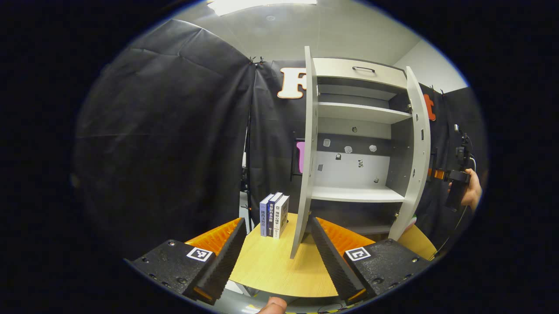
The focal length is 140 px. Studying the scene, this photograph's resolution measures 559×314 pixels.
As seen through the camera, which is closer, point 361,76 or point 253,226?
point 361,76

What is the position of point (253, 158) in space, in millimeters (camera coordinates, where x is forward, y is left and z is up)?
(916, 169, 6)

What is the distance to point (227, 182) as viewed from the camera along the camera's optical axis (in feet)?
2.72

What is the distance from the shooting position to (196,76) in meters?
0.44

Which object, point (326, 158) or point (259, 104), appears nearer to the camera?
point (326, 158)

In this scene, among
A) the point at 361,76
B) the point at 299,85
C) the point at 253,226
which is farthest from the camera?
the point at 253,226

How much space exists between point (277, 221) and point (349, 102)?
2.810 feet

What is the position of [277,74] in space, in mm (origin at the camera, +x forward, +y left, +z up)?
(834, 10, 698)

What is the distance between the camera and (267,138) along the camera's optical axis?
91.4cm

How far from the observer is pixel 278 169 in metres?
0.93

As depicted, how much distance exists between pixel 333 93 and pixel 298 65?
15.12 inches

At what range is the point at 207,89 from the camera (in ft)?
1.75

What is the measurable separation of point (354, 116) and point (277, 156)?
1.826ft

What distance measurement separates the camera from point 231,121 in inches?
30.69

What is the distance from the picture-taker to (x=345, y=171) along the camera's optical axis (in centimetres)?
74.1

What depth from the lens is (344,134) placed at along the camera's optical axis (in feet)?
2.40

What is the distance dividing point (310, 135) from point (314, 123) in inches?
3.14

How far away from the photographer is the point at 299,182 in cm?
91.4

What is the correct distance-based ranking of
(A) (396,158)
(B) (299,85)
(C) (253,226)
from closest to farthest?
(A) (396,158)
(B) (299,85)
(C) (253,226)

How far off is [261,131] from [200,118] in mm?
436

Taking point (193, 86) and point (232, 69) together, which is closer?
point (193, 86)

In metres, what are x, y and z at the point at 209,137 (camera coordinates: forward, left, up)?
(0.632, 0.349, 0.124)

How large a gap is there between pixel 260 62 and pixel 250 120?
23.42 inches
